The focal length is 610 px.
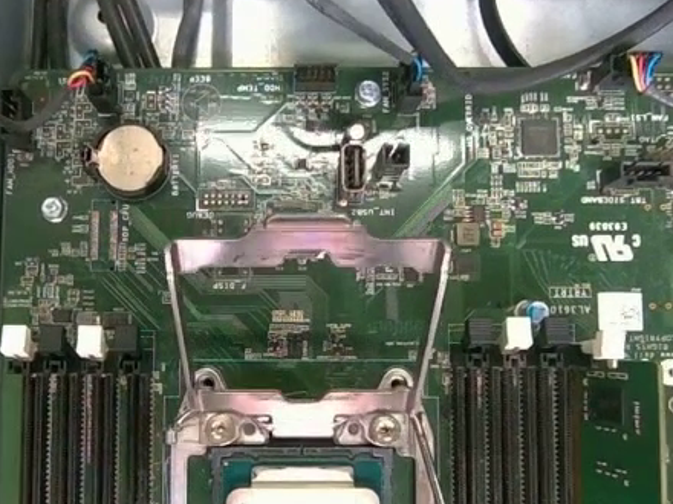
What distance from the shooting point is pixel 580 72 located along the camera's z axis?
19.7cm

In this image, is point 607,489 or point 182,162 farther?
point 182,162

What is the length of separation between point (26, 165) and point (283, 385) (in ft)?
0.336

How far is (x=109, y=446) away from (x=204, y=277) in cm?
5.6

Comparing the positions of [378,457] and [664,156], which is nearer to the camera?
[378,457]

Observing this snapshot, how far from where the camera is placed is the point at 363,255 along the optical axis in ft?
0.599

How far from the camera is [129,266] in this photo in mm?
176

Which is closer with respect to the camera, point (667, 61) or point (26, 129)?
point (26, 129)

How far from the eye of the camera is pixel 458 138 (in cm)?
19.1

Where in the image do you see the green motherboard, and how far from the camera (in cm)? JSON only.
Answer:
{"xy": [251, 161], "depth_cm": 18.4}

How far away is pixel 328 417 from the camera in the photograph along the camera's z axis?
16.8 cm

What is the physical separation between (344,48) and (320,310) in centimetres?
8.9

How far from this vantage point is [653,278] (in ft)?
0.620

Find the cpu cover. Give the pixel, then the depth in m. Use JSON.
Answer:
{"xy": [305, 239], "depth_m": 0.181}

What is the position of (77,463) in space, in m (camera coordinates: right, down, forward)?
(-0.074, 0.061, 0.163)

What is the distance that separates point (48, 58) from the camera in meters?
0.198

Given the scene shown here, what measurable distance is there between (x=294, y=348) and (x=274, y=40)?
0.103 meters

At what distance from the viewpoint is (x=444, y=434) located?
175mm

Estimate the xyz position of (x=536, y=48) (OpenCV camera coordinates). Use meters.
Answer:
(0.065, -0.067, 0.212)
